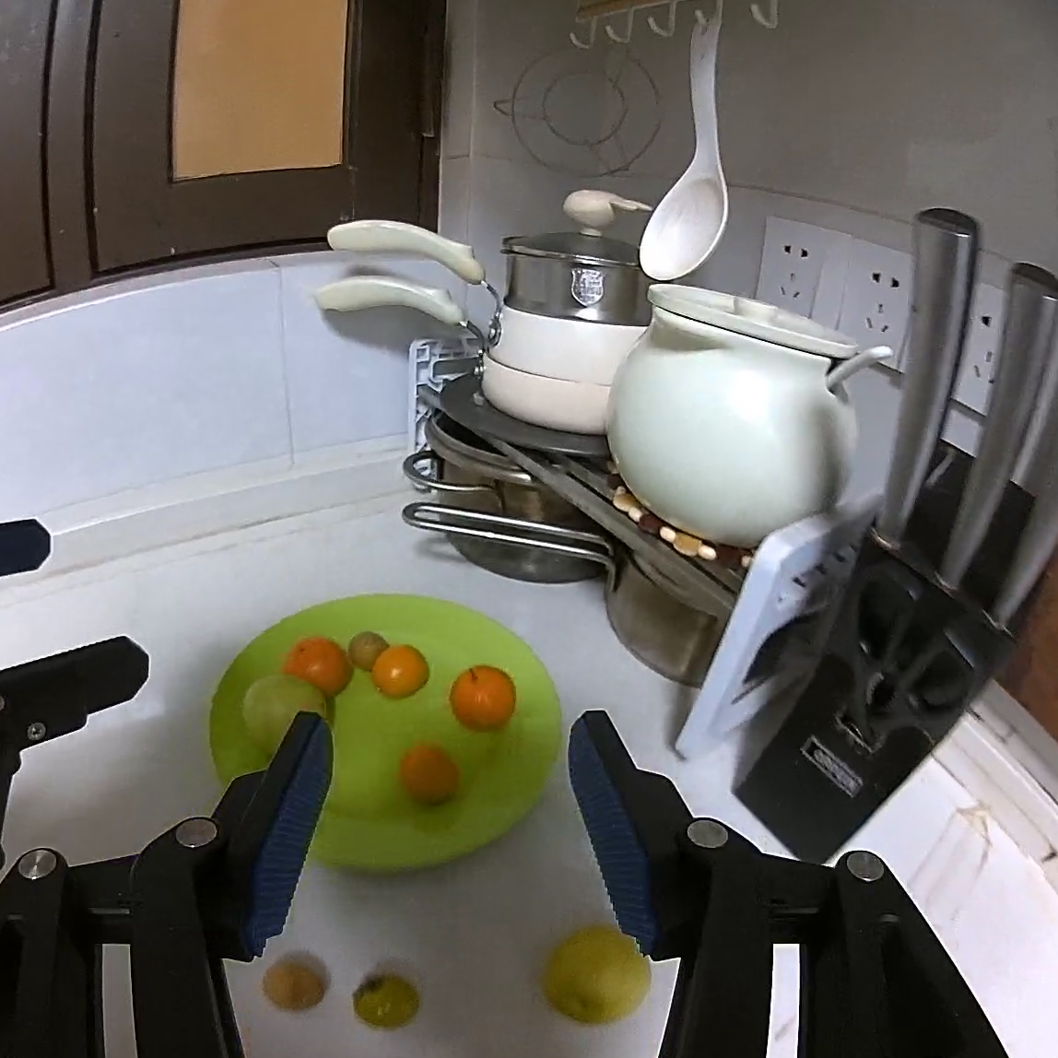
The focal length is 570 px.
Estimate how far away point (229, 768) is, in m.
0.299
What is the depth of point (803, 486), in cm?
24.7
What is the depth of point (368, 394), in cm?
54.9
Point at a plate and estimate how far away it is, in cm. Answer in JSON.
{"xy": [373, 828], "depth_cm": 28.1}
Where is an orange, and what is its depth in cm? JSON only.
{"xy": [480, 699], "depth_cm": 33.2}
